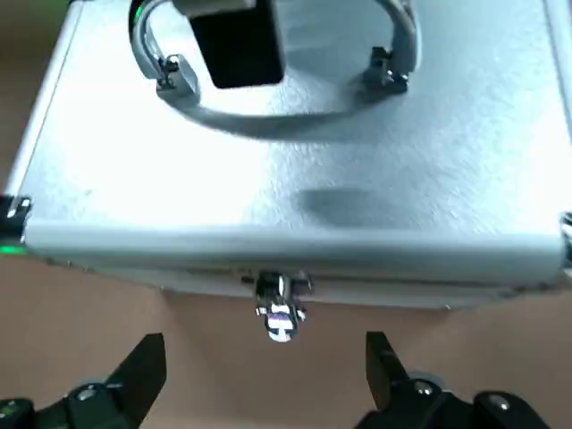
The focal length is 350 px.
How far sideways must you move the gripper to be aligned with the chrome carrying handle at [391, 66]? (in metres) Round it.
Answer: right: 0.05 m
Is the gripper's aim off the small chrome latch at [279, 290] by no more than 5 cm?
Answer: yes
